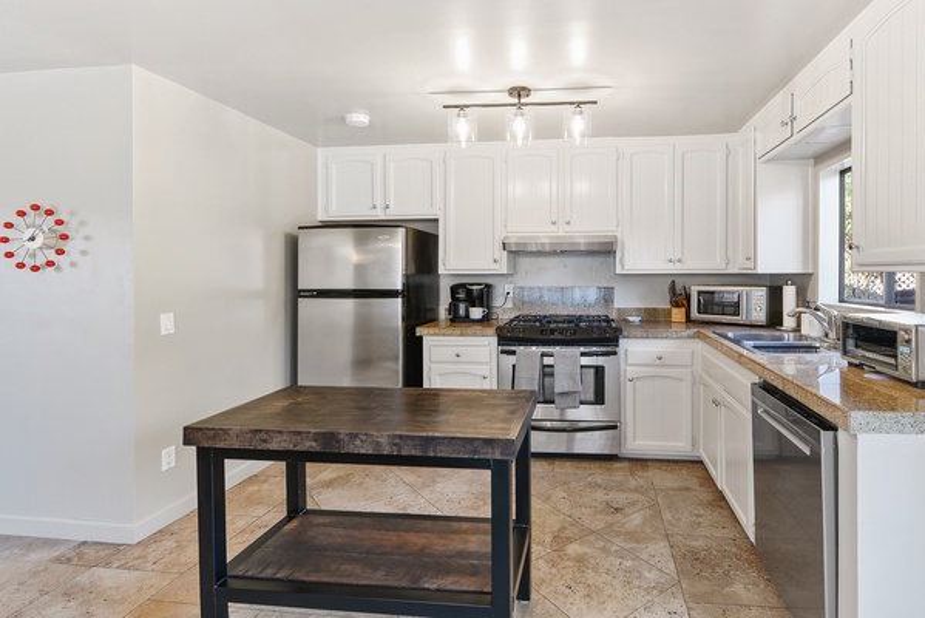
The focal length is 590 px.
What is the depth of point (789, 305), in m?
3.793
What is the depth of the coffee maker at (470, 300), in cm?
460.5
